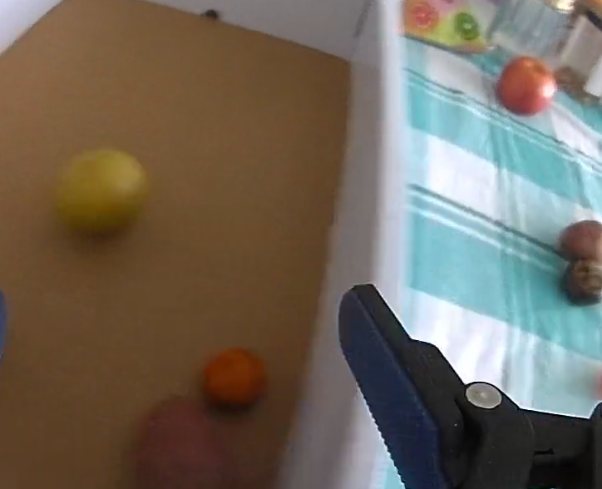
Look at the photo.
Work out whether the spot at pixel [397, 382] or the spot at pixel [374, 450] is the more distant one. the spot at pixel [374, 450]
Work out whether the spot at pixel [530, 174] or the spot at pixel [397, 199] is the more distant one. the spot at pixel [530, 174]
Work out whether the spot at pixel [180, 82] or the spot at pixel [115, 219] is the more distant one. the spot at pixel [180, 82]
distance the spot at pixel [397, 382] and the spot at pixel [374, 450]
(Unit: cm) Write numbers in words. nine centimetres
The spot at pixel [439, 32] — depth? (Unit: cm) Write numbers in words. fifty-six centimetres
